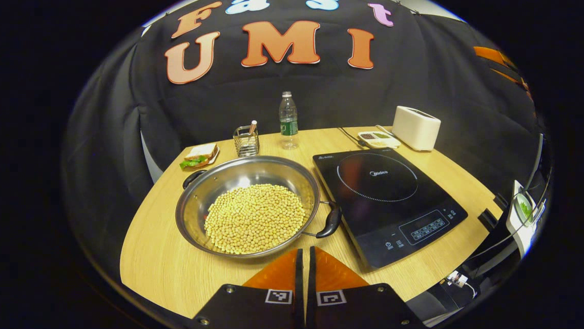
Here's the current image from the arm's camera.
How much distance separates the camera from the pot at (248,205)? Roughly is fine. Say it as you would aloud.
thirty-five centimetres

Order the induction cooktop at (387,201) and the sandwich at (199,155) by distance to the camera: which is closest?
the induction cooktop

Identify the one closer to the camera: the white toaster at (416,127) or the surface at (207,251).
the surface at (207,251)

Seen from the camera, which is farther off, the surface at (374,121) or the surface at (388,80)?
the surface at (374,121)

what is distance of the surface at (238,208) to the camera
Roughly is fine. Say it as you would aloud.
thirty-five centimetres

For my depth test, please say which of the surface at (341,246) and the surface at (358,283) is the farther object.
the surface at (341,246)

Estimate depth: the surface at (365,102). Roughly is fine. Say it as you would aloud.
seventy-six centimetres

